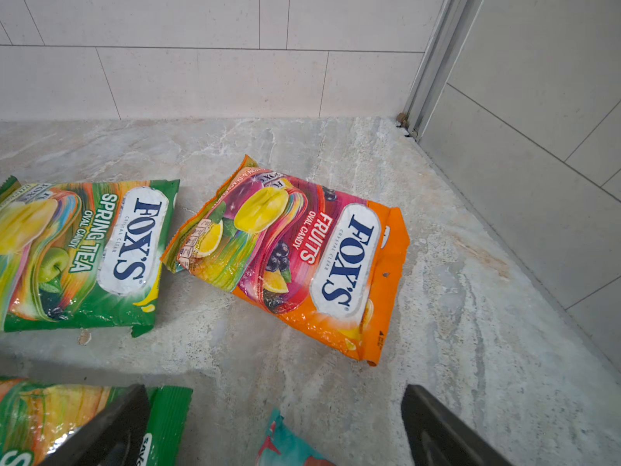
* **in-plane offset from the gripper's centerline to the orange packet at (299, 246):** 0.022 m right / 0.007 m up.
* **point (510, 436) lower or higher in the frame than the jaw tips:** Lower.
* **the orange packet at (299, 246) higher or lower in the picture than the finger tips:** Higher.
